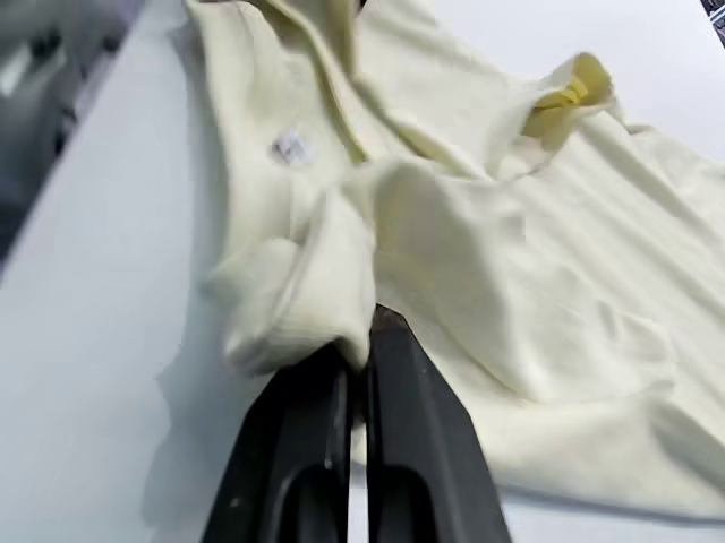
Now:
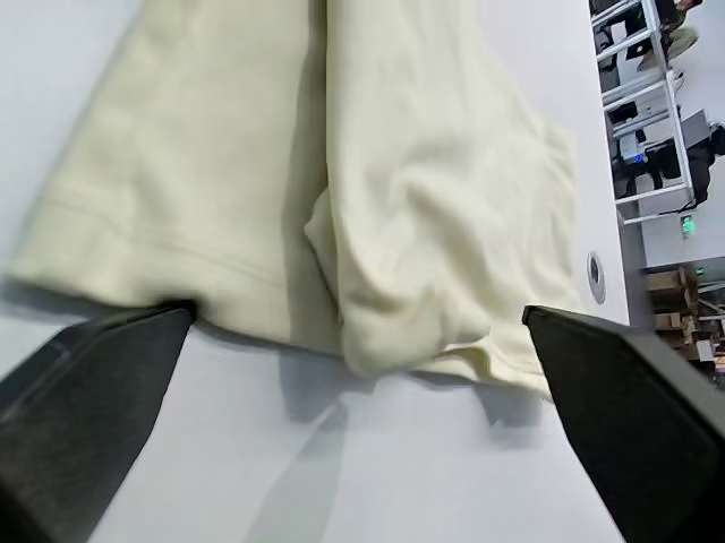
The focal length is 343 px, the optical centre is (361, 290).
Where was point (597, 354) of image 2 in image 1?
on the gripper
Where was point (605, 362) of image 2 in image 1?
on the gripper
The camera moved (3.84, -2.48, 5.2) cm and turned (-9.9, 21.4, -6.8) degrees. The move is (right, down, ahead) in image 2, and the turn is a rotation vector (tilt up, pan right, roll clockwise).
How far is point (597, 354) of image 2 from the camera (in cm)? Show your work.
Match in image 1: it moves with the camera, so can't triangulate
Depth ≈ 6.9 cm
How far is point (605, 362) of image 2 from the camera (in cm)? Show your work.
Match in image 1: it moves with the camera, so can't triangulate
Depth ≈ 6.7 cm
